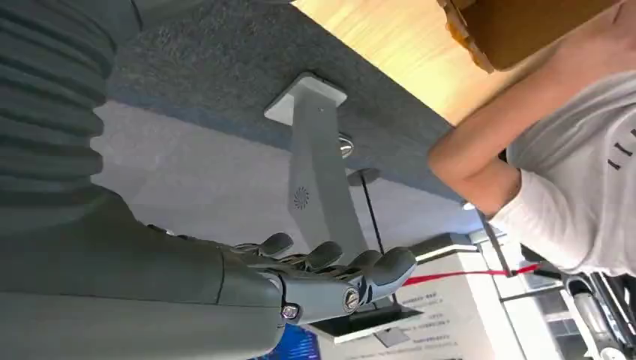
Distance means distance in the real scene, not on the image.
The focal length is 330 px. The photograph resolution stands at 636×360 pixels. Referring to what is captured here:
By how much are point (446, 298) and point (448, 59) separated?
4629mm

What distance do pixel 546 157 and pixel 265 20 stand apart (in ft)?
3.079

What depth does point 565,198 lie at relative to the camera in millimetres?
586

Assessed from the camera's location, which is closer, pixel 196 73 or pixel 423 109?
pixel 196 73

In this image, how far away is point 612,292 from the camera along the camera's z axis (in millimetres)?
1381

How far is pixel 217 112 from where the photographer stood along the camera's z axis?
4.958ft

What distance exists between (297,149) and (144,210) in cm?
150.5

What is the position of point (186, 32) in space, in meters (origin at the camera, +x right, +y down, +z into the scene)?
(-0.453, -0.513, 1.102)

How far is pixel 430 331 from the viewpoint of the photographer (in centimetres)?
442.2

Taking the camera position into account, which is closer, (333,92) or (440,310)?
(333,92)

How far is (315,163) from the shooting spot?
4.280ft

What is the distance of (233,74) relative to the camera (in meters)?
1.313

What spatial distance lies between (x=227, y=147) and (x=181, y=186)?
1.732ft

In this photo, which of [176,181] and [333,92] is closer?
[333,92]

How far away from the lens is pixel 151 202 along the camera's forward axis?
2.196m

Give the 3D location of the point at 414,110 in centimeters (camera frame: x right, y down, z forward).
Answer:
(53.1, -39.9, 180.1)

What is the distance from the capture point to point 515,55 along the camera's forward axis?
0.204 metres

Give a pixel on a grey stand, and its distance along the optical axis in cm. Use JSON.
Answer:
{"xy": [318, 166], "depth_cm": 130.9}
